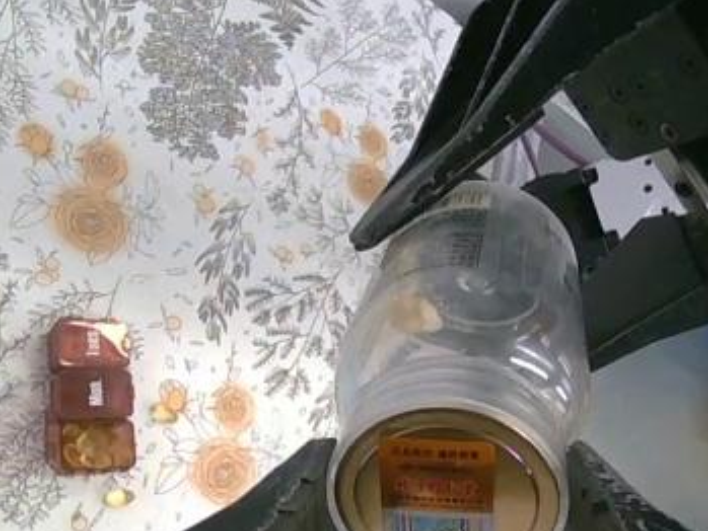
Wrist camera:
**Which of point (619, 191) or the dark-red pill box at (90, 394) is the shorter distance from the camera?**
the dark-red pill box at (90, 394)

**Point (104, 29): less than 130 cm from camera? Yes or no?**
yes

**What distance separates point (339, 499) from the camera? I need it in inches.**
5.0 in

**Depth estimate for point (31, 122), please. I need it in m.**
0.511 m

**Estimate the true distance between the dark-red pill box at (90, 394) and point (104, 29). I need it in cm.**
25.5 cm

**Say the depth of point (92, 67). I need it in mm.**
548 mm

